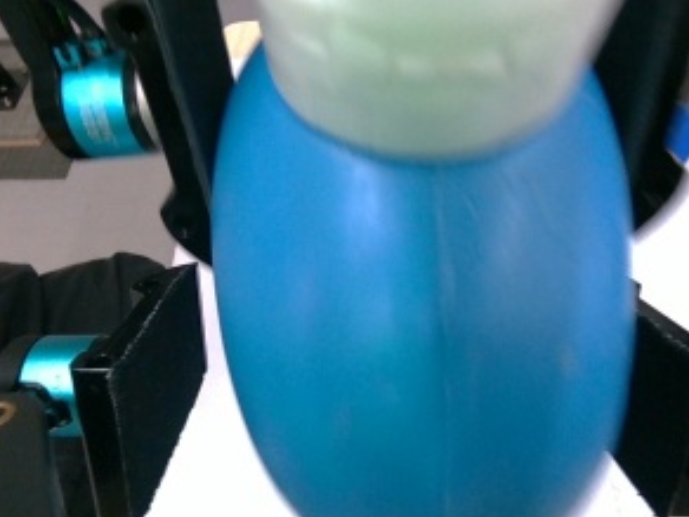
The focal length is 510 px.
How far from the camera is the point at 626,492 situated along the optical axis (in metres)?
0.308

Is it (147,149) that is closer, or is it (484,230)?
(484,230)

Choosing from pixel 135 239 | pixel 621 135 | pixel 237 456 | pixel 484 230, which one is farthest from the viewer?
pixel 135 239

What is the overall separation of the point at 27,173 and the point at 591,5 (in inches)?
74.49

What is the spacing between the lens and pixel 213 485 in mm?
322

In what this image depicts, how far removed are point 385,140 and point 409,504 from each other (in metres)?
0.038

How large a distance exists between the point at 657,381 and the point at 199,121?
0.247ft

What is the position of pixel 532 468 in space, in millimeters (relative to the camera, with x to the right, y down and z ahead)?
(20, 22, 55)

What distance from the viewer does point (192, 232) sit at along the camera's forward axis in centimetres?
9.6

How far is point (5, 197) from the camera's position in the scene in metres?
1.552

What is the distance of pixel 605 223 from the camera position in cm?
5.7

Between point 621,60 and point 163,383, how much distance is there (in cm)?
8.3

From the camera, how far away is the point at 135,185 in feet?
5.046

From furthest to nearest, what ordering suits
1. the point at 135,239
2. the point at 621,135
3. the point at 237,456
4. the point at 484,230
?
1. the point at 135,239
2. the point at 237,456
3. the point at 621,135
4. the point at 484,230

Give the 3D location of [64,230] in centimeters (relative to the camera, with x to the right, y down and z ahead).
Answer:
(-82.2, -8.3, 146.3)

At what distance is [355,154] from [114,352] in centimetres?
4.3

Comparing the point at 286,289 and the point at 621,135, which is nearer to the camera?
the point at 286,289

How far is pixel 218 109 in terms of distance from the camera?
0.077 meters

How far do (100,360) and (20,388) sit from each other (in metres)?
0.011

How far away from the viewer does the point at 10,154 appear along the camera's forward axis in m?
1.654

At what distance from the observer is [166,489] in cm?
32.2

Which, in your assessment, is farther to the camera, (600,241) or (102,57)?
(102,57)

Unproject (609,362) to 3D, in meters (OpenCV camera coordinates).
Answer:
(0.030, 0.012, 0.058)
